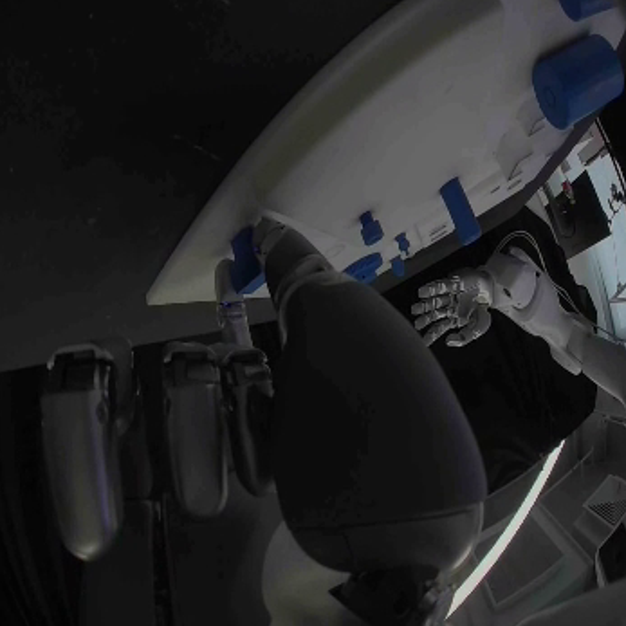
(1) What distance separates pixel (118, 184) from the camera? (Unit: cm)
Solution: 7.1 centimeters
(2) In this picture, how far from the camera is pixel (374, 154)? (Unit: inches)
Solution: 3.7 inches
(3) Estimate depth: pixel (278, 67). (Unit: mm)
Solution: 67 millimeters
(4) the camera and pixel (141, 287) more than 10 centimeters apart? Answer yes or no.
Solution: yes
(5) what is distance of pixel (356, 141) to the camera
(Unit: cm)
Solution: 8.3 centimeters
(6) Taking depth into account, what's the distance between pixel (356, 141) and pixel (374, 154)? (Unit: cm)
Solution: 1.5 centimeters
